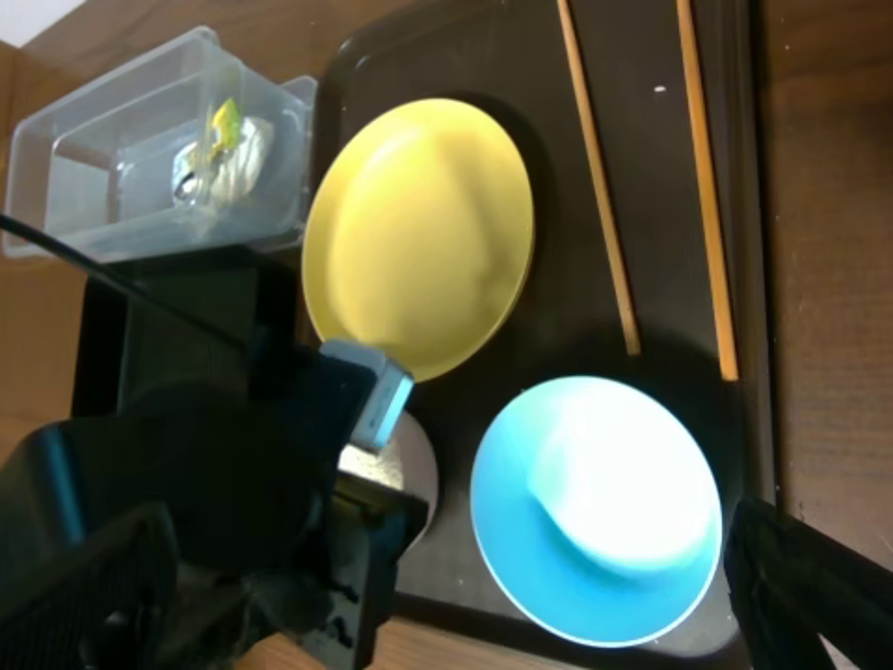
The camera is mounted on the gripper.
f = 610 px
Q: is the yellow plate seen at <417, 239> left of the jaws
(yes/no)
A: yes
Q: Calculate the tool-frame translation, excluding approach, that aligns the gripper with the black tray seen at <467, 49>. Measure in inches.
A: 0.6 inches to the right, then 3.0 inches up
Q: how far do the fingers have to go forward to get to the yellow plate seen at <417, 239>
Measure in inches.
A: 12.6 inches
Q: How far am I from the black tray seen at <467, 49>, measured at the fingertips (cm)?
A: 37.4 centimetres
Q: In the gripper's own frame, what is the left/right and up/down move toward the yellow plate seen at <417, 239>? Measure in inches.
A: 0.6 inches to the left, then 1.6 inches down
